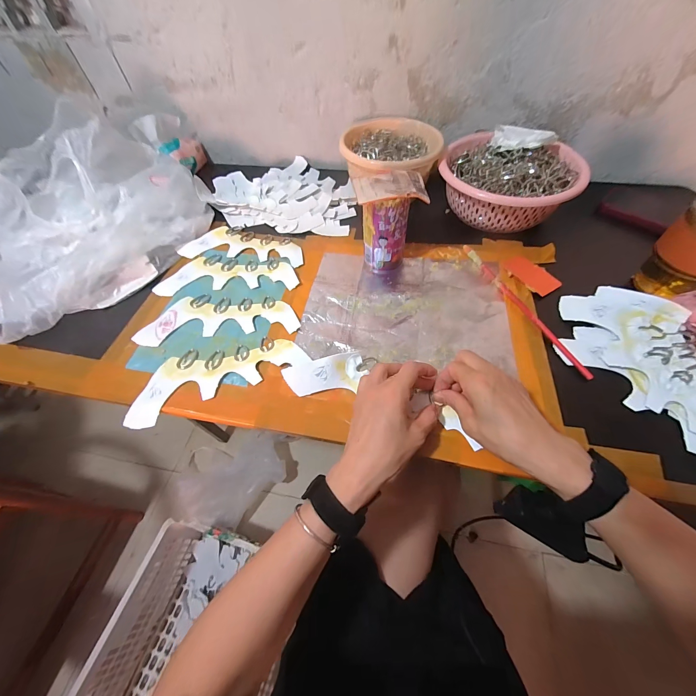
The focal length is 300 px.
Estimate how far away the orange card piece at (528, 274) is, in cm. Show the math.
Endpoints: (509, 258), (552, 292)
Actual span: about 8.3 cm
Span in the image = sqrt((552 - 509)^2 + (292 - 258)^2) = 55 px
Distance from the camera = focal length * actual span / span in the image = 300 * 8.3 / 55 = 45.3 cm
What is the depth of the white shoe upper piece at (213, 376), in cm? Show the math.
Endpoints: (122, 425), (303, 351)
Actual span: about 25.3 cm
Span in the image = sqrt((303 - 122)^2 + (425 - 351)^2) = 196 px
Distance from the camera = focal length * actual span / span in the image = 300 * 25.3 / 196 = 38.7 cm
